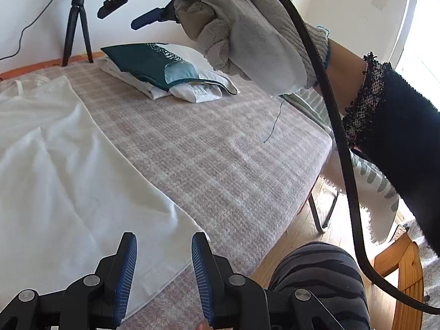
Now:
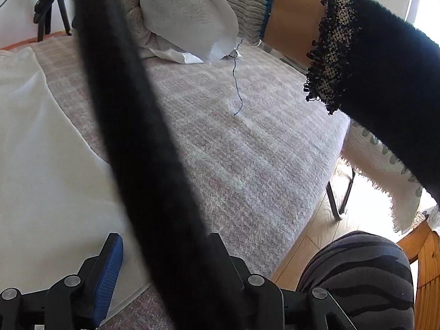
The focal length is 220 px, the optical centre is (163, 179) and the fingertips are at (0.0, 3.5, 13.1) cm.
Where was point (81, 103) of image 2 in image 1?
[123, 137]
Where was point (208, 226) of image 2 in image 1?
[221, 230]
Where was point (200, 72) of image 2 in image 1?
[208, 111]
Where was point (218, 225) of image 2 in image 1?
[227, 229]
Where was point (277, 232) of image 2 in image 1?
[263, 234]
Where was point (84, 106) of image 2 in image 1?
[126, 140]
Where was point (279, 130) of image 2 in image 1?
[268, 162]
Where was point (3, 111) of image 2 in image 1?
[58, 138]
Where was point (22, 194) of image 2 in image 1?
[98, 207]
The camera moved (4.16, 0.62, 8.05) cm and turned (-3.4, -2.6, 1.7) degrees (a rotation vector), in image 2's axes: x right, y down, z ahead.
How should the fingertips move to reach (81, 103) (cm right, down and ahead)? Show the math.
Match in image 1: (123, 137)
Lens distortion: too large to triangulate
Estimated depth ≈ 19.6 cm
Right of the camera ≈ -8.1 cm
Down from the camera ≈ -7.5 cm
From the fingertips = (right, down, depth) - fingertips = (-8.1, -7.5, 19.6) - (0.0, 3.5, 13.1) = (-8.1, -11.0, 6.5) cm
Between the fingers? no
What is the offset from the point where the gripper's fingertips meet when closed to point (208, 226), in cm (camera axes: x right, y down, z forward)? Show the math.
Match in image 1: (221, 230)
Lens distortion: too large to triangulate
Estimated depth ≈ 12.5 cm
Right of the camera = (x - centre x) * depth / focal length = (208 - 163) * 12.5 / 220 = 2.6 cm
Down from the camera = (y - centre y) * depth / focal length = (226 - 179) * 12.5 / 220 = 2.7 cm
From the fingertips = (right, down, depth) - fingertips = (2.6, 2.7, 12.5) - (0.0, 3.5, 13.1) = (2.6, -0.8, -0.6) cm
Between the fingers? maybe
